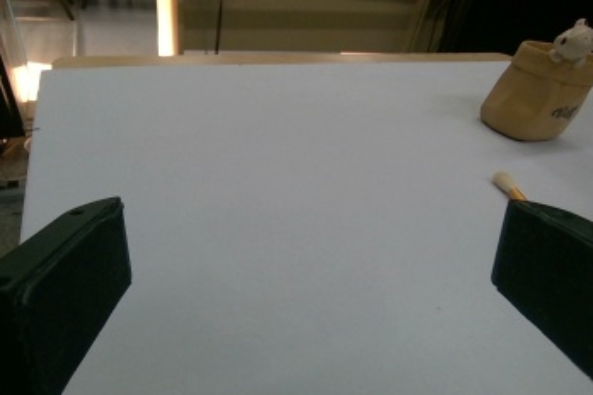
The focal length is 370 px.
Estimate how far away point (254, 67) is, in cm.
43.1
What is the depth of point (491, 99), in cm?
36.6
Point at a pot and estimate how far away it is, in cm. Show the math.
Pixel: (539, 94)
Edge pixels: (513, 57), (582, 104)
Size in the image = sqrt((582 - 513)^2 + (104 - 57)^2) = 83 px
Real size ≈ 7.6 cm
Distance from the camera = focal length * real size / size in the image = 370 * 7.6 / 83 = 33.9 cm
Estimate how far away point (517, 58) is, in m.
0.342
